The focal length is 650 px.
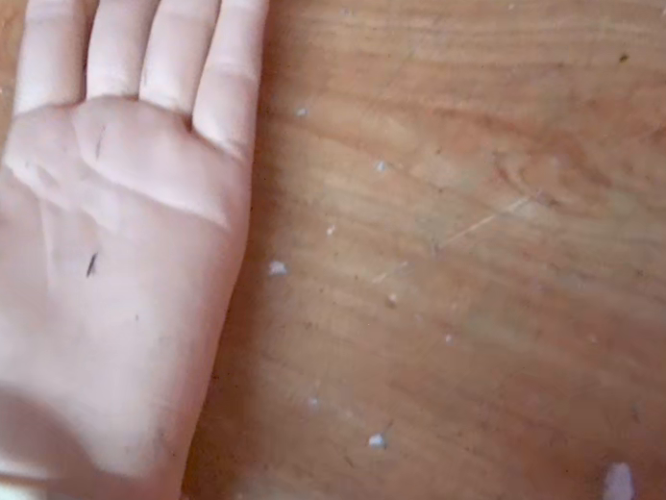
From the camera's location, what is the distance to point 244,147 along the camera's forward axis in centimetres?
17.0

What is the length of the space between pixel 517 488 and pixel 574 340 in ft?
0.109

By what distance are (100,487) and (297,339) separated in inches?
2.42

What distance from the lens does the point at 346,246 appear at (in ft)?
0.569

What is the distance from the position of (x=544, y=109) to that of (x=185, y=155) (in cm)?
8.5

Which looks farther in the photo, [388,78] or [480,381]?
[388,78]

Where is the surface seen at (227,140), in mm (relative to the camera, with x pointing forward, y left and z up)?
(167, 28, 25)

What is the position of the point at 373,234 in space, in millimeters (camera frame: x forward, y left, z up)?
(173, -8, 3)

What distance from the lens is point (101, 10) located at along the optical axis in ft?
0.583

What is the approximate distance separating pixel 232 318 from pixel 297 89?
0.199 ft

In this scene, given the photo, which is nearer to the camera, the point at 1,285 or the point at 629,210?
the point at 1,285

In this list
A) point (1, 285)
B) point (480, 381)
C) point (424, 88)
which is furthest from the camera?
point (424, 88)

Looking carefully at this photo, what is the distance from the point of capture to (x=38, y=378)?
0.135 meters

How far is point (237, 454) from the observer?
0.161 m

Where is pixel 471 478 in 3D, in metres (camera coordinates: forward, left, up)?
(0.156, -0.030, -0.049)

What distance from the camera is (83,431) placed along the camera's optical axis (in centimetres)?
13.4

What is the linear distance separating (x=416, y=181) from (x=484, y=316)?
35mm

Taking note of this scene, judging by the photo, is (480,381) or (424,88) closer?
(480,381)

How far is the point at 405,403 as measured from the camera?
6.37 inches

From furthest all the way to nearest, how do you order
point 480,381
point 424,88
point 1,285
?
point 424,88, point 480,381, point 1,285

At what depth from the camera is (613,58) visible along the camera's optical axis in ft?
0.587

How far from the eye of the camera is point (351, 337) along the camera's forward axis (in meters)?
0.167

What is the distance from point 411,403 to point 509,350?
0.079 feet
